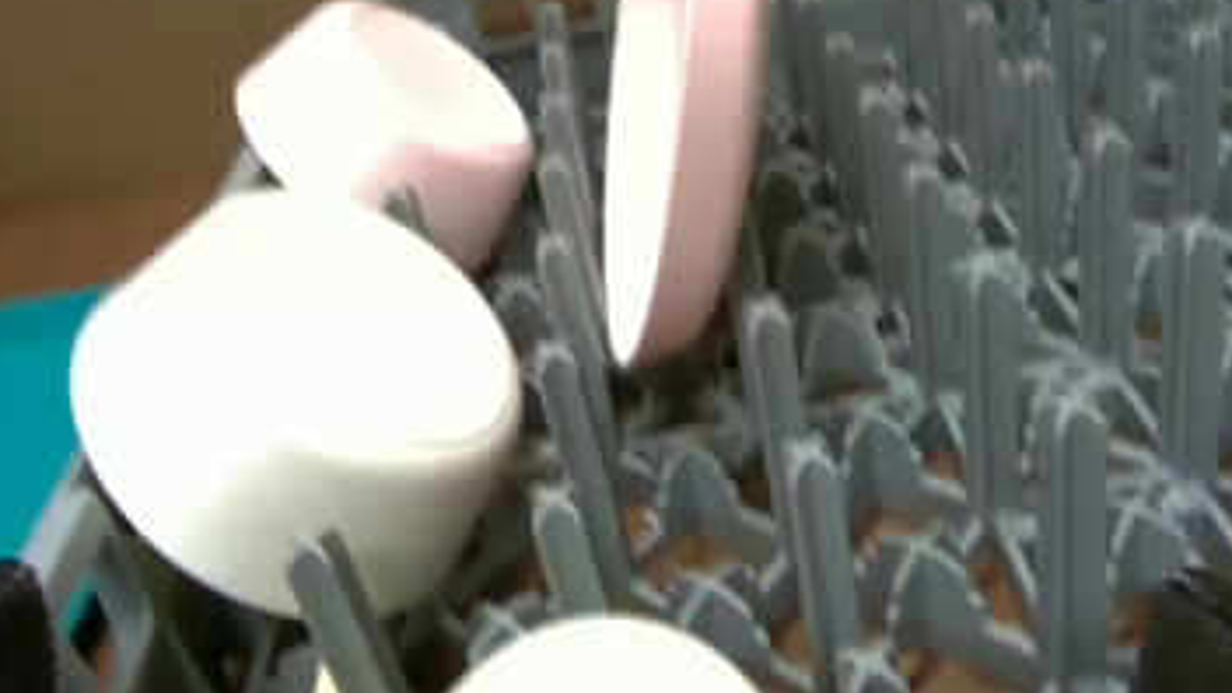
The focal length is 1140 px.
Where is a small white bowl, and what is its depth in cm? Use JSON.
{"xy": [295, 358], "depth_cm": 26.7}
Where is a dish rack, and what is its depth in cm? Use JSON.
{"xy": [1212, 285], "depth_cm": 27.2}
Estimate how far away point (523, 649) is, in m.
0.175
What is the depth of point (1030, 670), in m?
0.262
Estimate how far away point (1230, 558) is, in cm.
27.4
